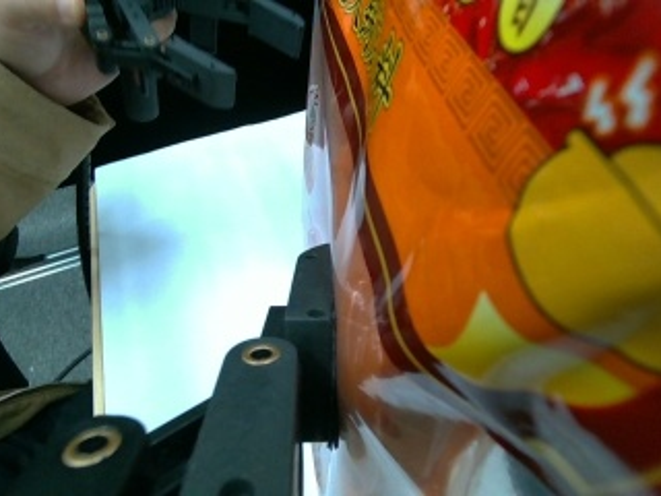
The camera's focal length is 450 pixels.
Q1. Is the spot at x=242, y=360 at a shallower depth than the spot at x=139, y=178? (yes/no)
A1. Yes

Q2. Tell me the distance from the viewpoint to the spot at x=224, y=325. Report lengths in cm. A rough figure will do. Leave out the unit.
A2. 36

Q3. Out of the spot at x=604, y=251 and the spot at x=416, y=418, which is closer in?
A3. spot at x=604, y=251

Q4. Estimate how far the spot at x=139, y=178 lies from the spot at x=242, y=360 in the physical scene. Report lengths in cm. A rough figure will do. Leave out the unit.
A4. 47

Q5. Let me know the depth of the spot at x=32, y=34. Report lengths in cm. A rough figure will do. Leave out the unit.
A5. 28

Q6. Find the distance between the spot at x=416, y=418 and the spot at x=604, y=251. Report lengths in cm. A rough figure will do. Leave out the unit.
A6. 4

